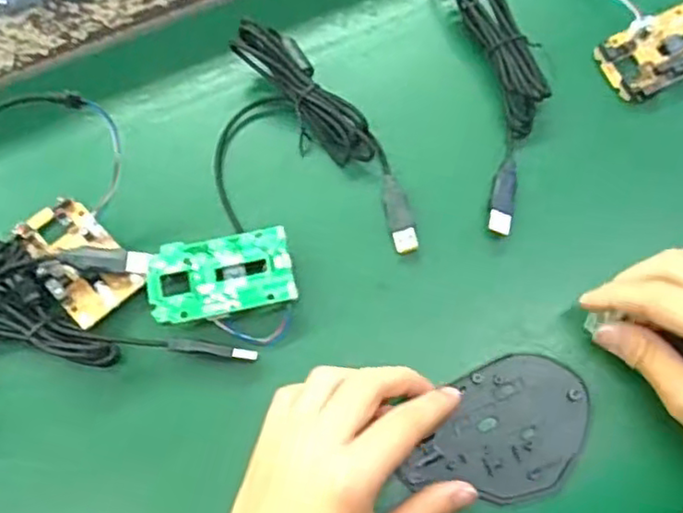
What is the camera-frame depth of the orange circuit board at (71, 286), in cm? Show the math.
Opposite edges: (41, 209), (117, 309)
Actual size across the view ≈ 7.1 cm
Apparent size = sqrt((117 - 41)^2 + (309 - 209)^2) = 126 px
Focal length ≈ 650 px
Distance from the camera = focal length * actual size / apparent size = 650 * 7.1 / 126 = 36.6 cm
